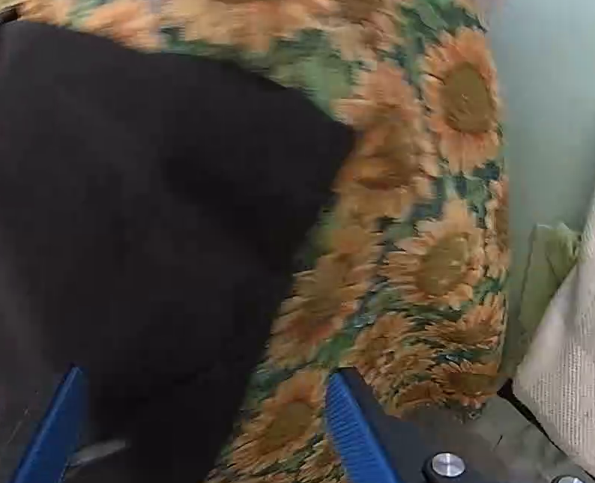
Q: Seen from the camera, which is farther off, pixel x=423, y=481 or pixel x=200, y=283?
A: Pixel x=200, y=283.
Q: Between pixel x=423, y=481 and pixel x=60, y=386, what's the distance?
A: About 7.9 cm.
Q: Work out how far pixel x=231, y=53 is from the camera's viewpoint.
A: About 13.0 cm.
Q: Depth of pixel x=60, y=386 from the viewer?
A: About 9.0 cm.
